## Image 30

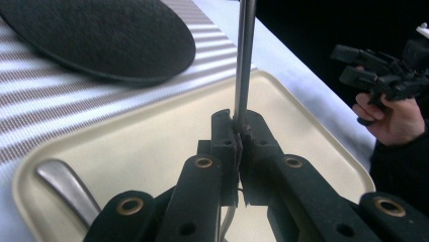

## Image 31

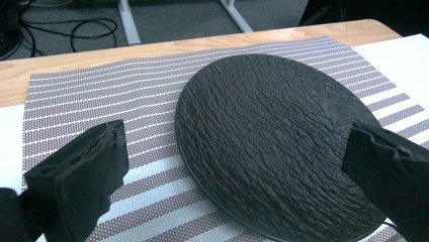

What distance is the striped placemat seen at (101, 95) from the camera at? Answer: Roughly 0.226 meters
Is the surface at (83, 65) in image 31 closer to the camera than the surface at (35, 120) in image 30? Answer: No
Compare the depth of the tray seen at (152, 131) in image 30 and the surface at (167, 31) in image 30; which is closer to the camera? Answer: The tray seen at (152, 131) in image 30
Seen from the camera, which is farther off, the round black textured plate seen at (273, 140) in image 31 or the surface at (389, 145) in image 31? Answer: The round black textured plate seen at (273, 140) in image 31
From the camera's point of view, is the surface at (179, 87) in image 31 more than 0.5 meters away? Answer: No
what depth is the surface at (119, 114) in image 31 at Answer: Roughly 0.215 meters
